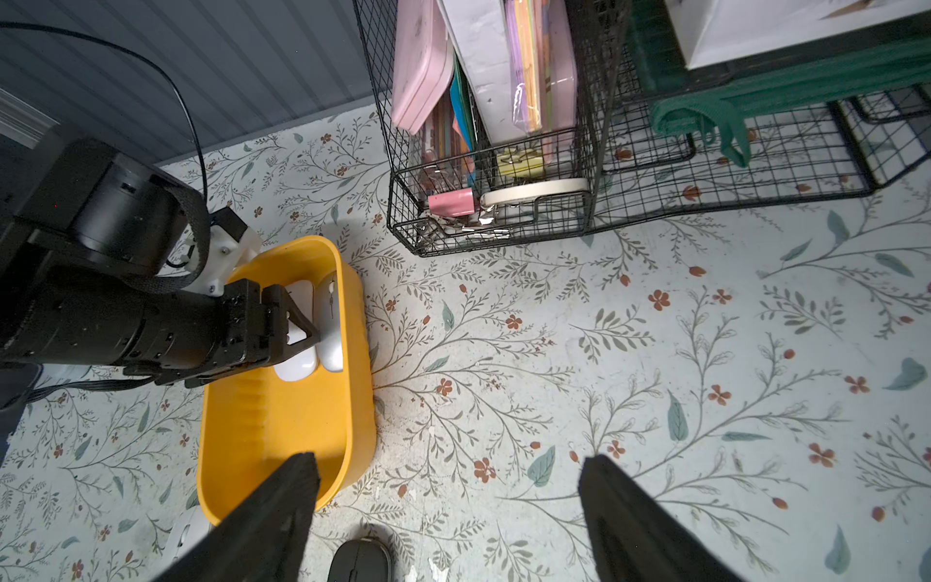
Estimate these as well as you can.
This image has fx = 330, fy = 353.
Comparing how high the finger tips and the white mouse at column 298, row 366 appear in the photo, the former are lower.
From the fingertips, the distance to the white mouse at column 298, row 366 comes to 31.7 centimeters.
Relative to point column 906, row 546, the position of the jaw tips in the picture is higher.
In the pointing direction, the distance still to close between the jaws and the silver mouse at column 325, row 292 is 26.7 centimeters.
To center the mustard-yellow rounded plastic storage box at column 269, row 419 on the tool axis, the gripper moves 20.2 centimeters left and 19.7 centimeters down.
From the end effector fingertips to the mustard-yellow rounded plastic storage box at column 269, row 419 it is 34.4 centimeters.
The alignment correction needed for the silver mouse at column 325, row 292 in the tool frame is 14.7 centimeters left and 8.6 centimeters down.
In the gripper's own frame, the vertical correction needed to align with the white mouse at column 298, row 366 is 14.9 centimeters down.
